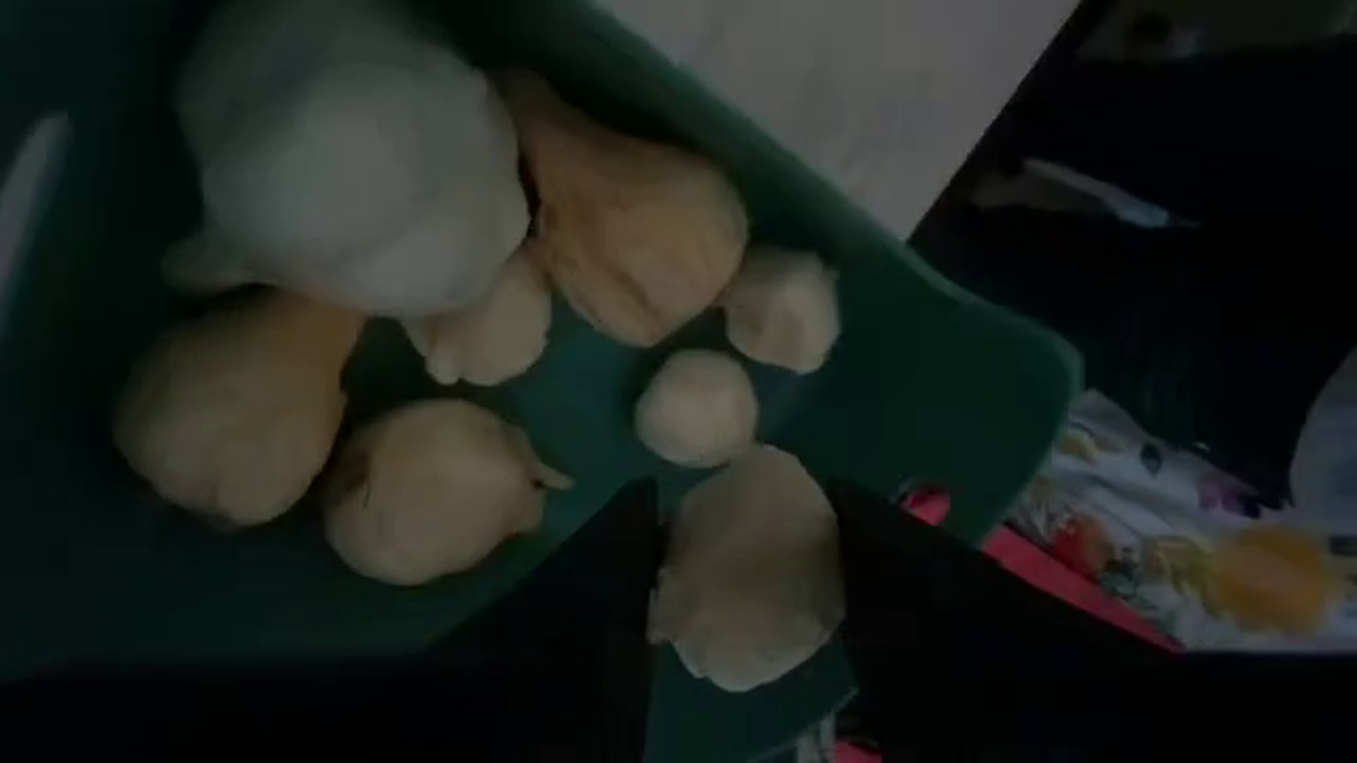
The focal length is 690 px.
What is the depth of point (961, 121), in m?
0.23
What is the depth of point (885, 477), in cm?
19.2
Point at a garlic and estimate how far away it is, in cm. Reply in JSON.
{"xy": [643, 234], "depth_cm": 14.0}
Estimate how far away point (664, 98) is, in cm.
12.8
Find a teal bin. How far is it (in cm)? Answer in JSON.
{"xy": [929, 405], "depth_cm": 18.4}
